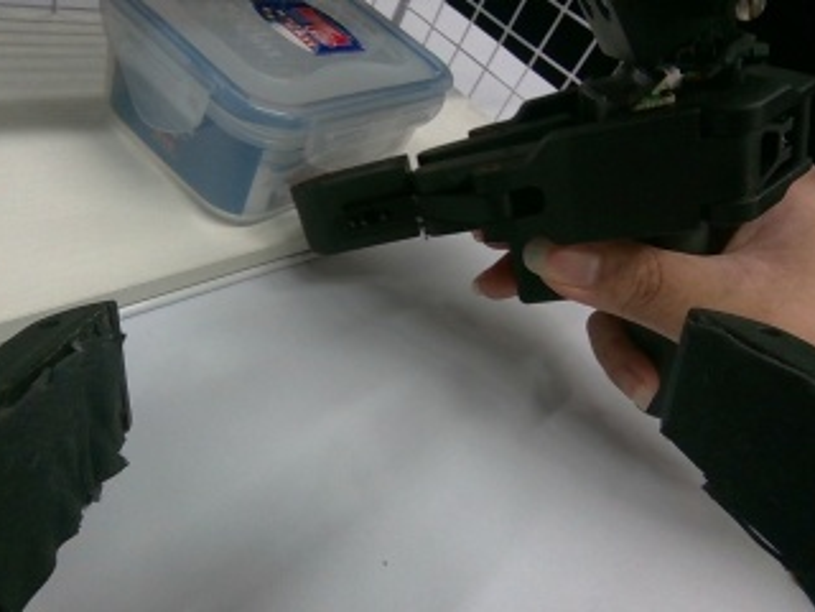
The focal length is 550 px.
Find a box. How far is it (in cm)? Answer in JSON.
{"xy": [268, 90], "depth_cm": 17.2}
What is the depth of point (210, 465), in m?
0.15
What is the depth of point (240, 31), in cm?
18.8
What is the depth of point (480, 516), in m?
0.18
